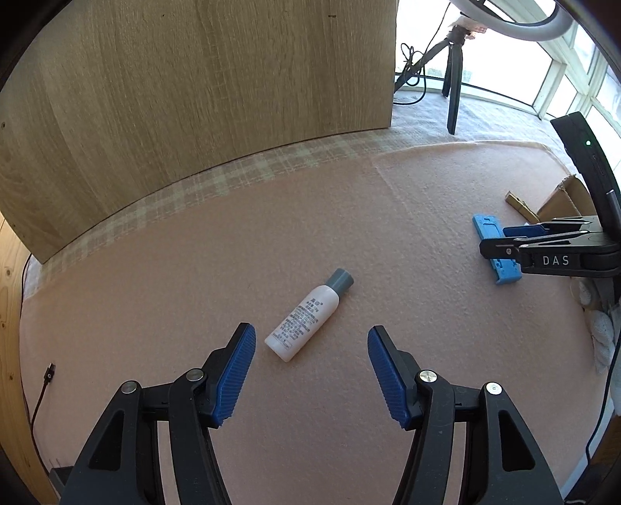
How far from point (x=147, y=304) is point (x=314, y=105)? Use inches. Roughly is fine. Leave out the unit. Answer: 10
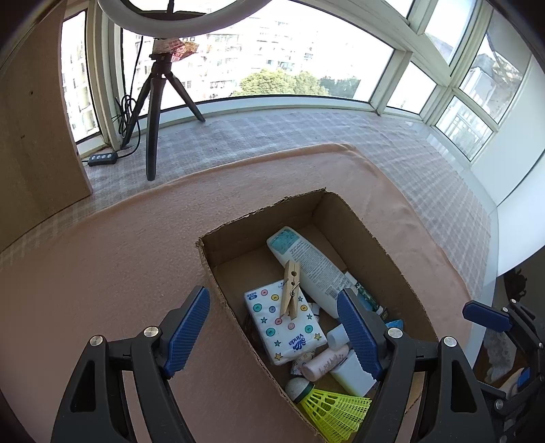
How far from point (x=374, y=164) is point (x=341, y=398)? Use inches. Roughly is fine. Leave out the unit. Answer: 17
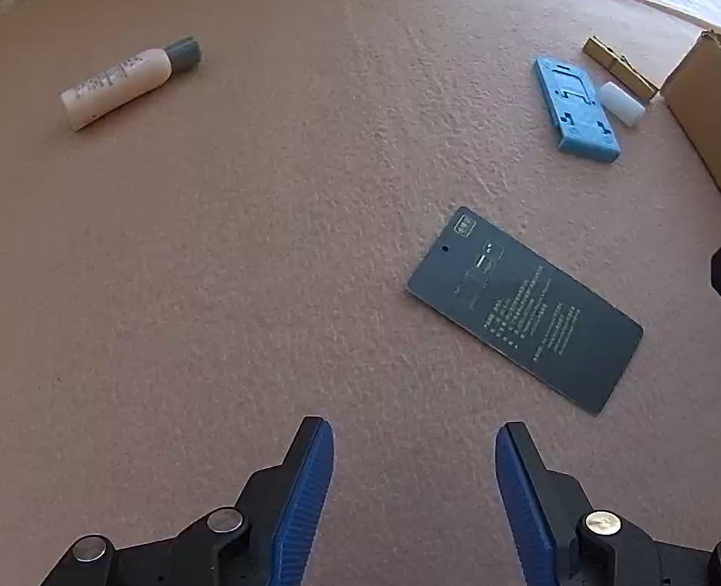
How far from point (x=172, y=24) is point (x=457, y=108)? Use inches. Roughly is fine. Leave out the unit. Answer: 7
